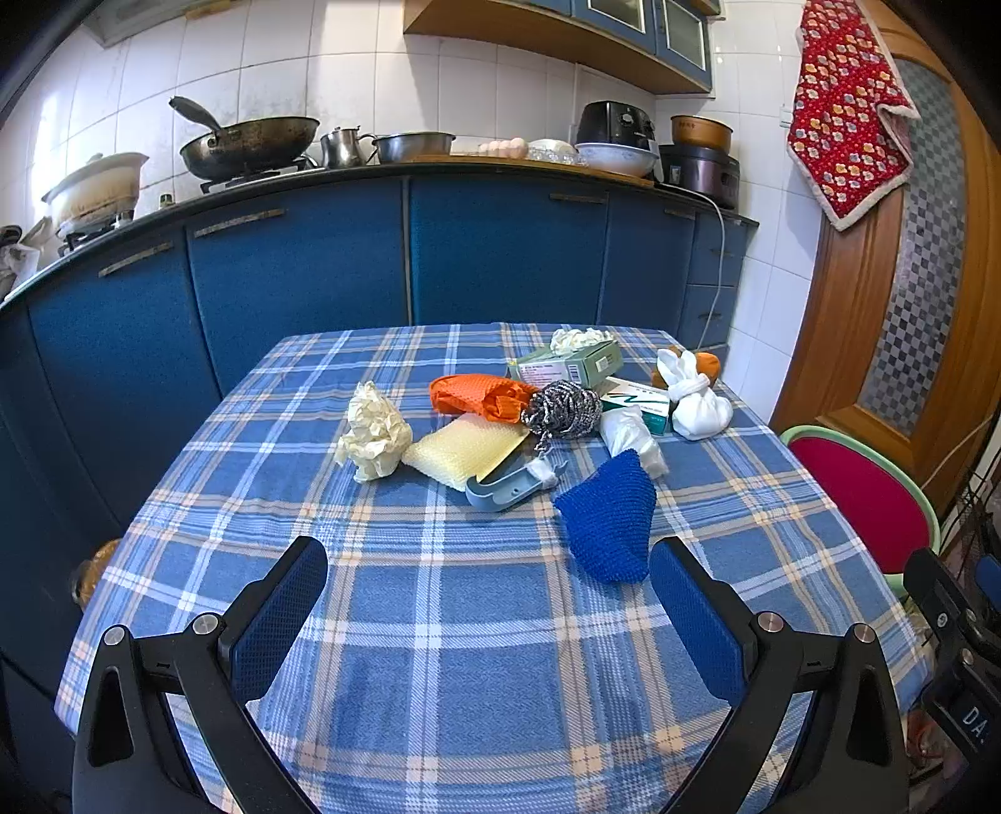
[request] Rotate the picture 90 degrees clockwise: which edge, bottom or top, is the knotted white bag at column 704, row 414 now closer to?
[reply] Bottom.
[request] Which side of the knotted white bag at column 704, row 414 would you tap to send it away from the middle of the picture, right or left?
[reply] Left.
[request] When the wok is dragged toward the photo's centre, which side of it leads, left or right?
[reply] Right.
